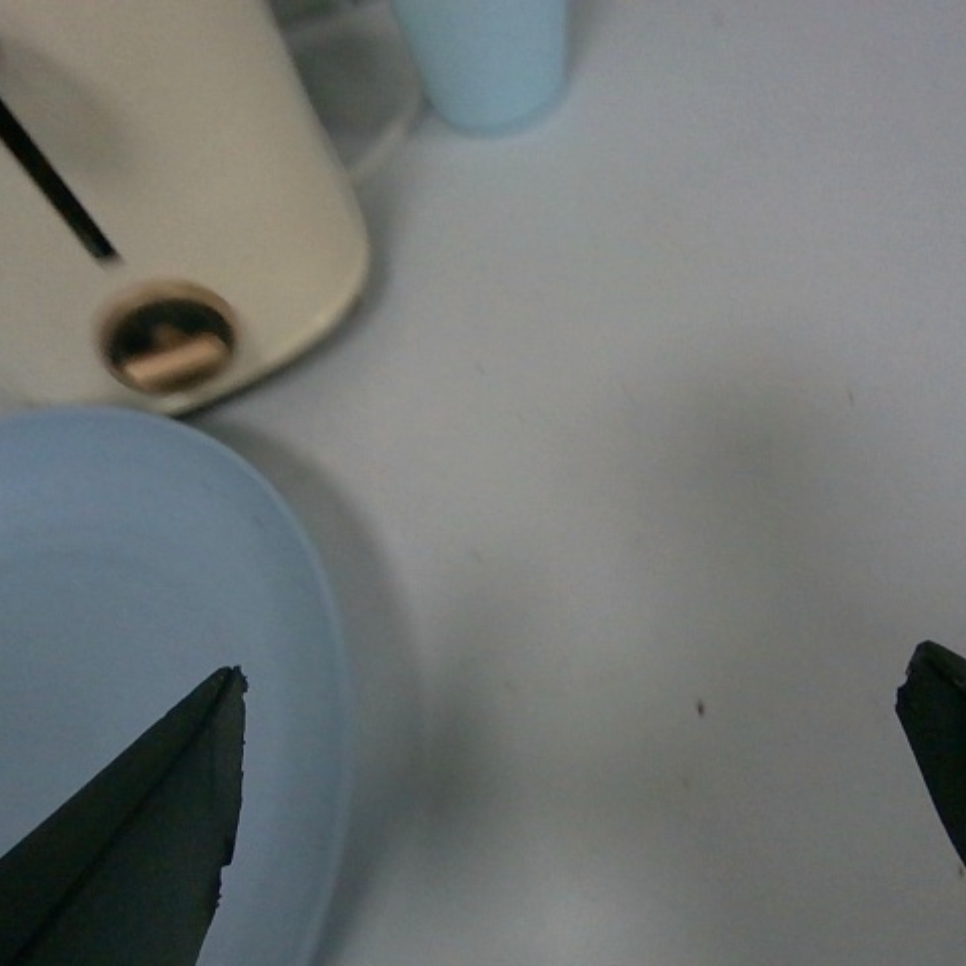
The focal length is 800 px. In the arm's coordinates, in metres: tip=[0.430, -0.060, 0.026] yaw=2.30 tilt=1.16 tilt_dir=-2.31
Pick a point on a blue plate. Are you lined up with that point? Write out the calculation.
Blue plate: pixel (51, 572)
Where the gripper would land, going straight down: (599, 848)
Gap right in the picture ≈ -0.158 m
Gap up in the picture ≈ 0.080 m
Picture right, in the arm's axes = (cos(yaw), sin(yaw)) = (cos(2.30), sin(2.30)) = (-0.666, 0.746)
Picture up, in the arm's axes = (-sin(yaw), cos(yaw)) = (-0.746, -0.666)
Move = gap right * picture right + gap up * picture up = -0.158 * (-0.666, 0.746) + 0.080 * (-0.746, -0.666) = (0.046, -0.171) m
New position = tip + move = (0.430, -0.060) + (0.046, -0.171) = (0.476, -0.231) m
Distance to move = sqrt(0.046^2 + (-0.171)^2) = 0.177 m
Lined up (within 0.02 m)? 0.177 >= 0.02, so no
